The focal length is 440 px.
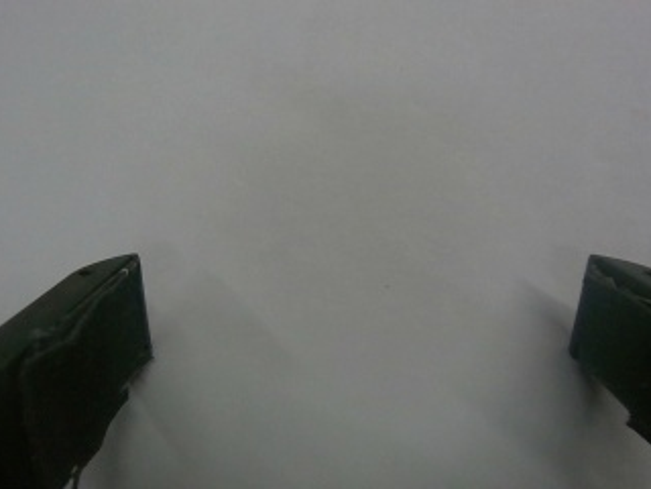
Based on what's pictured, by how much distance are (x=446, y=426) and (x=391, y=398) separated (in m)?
0.014

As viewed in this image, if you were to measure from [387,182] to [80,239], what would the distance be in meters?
0.087

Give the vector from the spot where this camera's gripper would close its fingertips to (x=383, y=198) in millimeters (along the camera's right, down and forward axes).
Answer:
(9, -19, 13)

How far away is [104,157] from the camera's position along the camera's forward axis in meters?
0.130

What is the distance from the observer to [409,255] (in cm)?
11.9

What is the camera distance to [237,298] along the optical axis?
0.115 m

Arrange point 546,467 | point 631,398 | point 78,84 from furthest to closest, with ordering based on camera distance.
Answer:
point 78,84 → point 546,467 → point 631,398

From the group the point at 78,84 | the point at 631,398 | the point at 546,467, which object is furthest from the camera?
the point at 78,84

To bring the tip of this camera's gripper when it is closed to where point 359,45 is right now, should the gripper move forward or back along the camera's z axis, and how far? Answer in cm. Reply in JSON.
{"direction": "forward", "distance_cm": 3.0}

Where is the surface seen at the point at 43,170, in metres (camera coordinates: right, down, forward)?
(-0.083, -0.022, 0.128)

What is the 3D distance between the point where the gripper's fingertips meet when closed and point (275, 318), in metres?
0.024

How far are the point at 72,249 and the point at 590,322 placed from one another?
0.409ft

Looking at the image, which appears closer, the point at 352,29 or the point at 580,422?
the point at 580,422

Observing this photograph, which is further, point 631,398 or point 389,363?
point 389,363

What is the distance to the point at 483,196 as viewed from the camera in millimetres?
126

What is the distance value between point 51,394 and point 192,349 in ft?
0.170

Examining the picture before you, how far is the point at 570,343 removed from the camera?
108 mm

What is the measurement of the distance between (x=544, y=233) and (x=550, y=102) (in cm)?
4.5

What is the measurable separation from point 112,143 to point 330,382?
0.310 ft

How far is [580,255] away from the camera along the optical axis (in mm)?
120

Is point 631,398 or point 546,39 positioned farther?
point 546,39

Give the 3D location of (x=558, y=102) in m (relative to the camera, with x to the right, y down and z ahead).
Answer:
(0.072, -0.044, 0.137)

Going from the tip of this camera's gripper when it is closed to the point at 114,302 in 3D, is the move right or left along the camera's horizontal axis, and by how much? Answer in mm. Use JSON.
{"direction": "left", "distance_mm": 43}

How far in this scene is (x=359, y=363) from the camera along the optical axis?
0.358 feet

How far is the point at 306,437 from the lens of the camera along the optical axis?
103mm

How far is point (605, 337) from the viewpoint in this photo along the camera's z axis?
7.8 cm

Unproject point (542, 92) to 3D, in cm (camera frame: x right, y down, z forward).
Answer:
(6.8, -4.8, 13.9)
